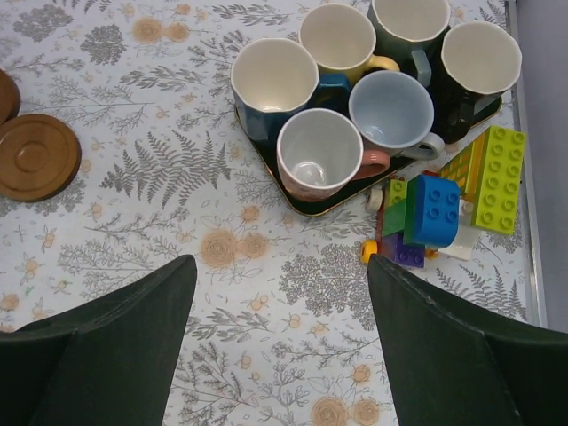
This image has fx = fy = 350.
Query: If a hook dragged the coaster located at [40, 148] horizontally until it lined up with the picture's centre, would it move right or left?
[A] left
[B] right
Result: [B]
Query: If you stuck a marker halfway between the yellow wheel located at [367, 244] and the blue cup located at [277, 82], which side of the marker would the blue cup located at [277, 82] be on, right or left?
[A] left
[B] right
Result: [A]
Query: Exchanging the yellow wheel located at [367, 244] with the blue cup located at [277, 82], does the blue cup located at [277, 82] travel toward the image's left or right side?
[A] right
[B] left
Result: [A]
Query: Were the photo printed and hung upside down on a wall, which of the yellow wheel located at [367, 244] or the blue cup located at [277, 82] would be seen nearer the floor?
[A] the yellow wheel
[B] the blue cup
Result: [B]
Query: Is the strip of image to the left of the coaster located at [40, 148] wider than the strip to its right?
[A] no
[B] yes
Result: [A]
